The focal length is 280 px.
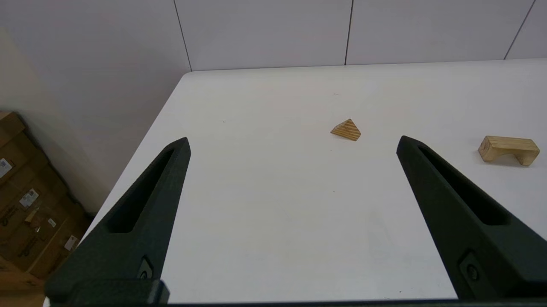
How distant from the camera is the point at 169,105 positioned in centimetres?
59.2

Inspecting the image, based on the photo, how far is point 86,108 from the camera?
0.820 metres

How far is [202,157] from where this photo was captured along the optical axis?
1.484 feet

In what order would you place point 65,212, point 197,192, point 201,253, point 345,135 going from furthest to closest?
1. point 65,212
2. point 345,135
3. point 197,192
4. point 201,253

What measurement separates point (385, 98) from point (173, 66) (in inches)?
20.98

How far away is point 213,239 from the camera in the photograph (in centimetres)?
33.4

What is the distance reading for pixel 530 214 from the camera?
1.123 ft

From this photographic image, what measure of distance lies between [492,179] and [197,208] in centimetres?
41.6

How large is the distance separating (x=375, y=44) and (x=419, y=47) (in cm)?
11.1

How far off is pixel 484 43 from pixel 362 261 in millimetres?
692

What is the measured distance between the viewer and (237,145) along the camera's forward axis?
0.473 m

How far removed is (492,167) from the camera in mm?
407

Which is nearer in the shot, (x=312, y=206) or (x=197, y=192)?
(x=312, y=206)

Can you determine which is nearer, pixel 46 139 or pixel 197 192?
pixel 197 192

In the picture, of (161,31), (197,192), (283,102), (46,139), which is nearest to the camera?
(197,192)

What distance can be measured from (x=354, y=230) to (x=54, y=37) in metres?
0.826

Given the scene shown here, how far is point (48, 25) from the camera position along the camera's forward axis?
0.658 metres

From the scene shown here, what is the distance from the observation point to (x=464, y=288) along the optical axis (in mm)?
81

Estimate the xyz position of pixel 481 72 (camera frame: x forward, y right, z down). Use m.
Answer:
(0.657, 0.492, -0.203)

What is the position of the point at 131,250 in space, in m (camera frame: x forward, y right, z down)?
(0.068, -0.037, 0.023)

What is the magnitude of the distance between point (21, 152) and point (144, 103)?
19.72 inches

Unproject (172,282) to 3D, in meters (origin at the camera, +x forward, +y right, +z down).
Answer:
(0.295, -0.114, 0.135)

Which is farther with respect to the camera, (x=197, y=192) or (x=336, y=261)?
(x=197, y=192)
